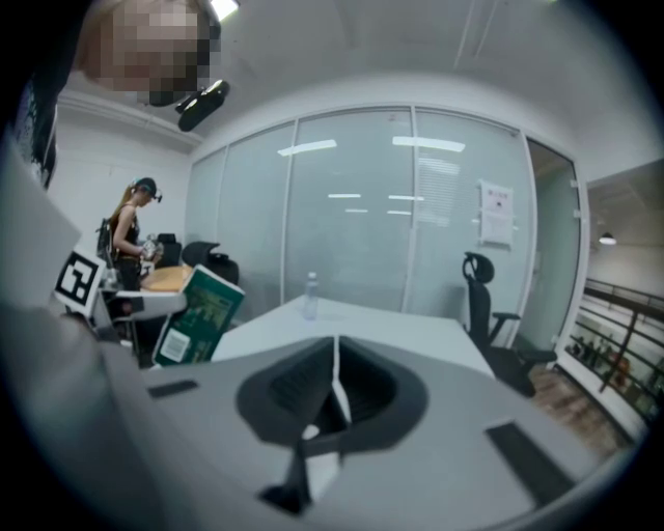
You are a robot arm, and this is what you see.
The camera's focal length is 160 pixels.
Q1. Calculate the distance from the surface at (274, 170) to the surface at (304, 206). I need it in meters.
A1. around 0.56 m

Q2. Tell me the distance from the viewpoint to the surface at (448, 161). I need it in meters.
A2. around 0.91 m

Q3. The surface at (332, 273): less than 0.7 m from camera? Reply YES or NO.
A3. NO

